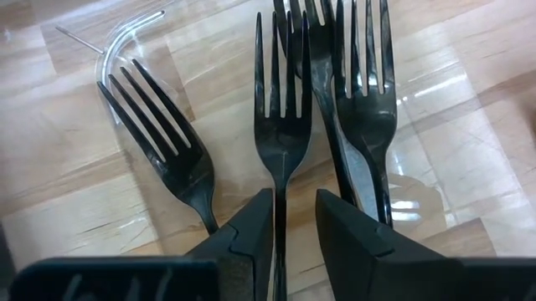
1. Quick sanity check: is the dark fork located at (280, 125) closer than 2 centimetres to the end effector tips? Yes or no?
No.
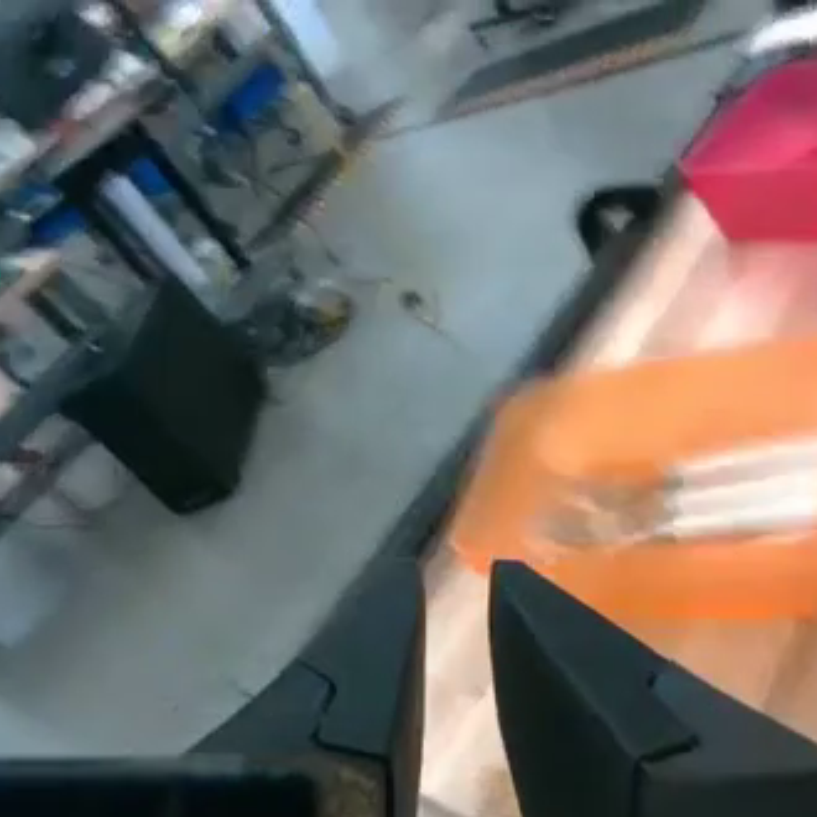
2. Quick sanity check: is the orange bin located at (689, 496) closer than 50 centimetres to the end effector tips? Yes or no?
Yes.
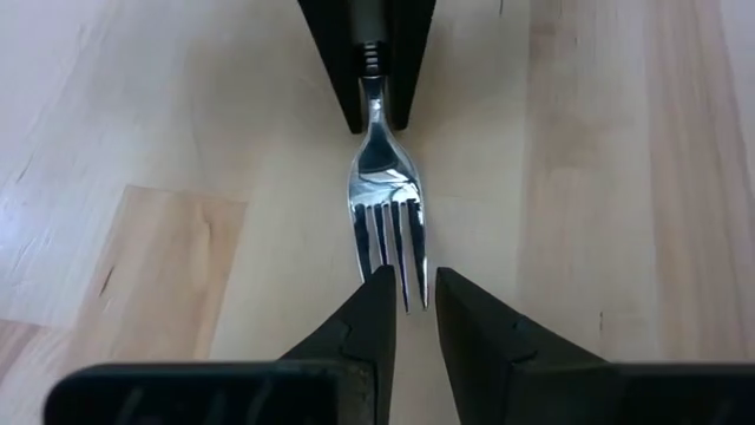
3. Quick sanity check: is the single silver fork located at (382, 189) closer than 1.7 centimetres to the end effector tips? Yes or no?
No.
